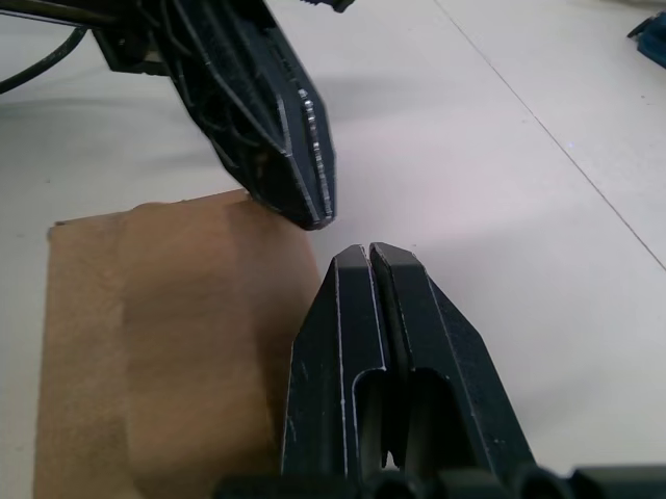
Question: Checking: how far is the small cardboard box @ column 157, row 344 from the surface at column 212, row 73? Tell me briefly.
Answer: Roughly 6.2 centimeters in a straight line.

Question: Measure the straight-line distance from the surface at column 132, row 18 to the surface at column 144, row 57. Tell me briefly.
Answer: About 1.2 centimeters.

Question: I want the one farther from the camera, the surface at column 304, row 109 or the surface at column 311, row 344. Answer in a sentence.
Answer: The surface at column 304, row 109 is farther.

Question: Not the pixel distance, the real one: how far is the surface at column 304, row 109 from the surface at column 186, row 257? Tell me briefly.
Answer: Best guess: 4.5 centimeters.

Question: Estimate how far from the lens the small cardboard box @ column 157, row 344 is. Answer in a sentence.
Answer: It's roughly 8.1 centimeters from the lens.

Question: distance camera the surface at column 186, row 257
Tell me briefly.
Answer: Depth: 9.5 centimeters.

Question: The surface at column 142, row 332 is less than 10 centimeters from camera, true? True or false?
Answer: true

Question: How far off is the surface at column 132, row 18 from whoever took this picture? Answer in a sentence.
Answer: The surface at column 132, row 18 sits about 11.3 centimeters away.

